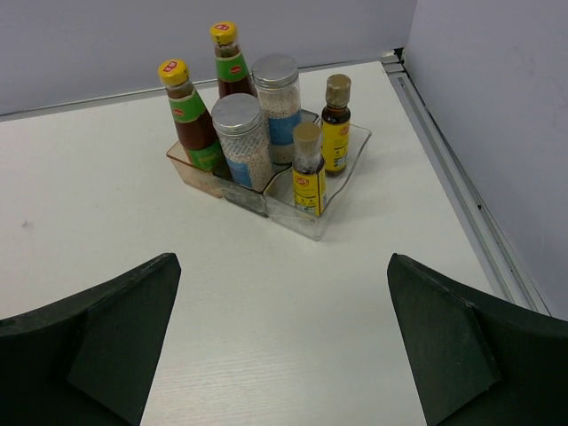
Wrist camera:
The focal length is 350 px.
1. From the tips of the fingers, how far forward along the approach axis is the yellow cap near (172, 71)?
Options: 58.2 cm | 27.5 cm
27.5 cm
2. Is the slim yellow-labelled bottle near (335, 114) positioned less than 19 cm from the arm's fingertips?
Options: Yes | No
No
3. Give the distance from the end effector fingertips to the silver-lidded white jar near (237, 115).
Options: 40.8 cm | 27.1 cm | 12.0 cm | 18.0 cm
27.1 cm
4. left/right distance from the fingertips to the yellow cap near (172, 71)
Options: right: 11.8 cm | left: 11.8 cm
left: 11.8 cm
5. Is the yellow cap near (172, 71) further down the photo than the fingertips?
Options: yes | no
no
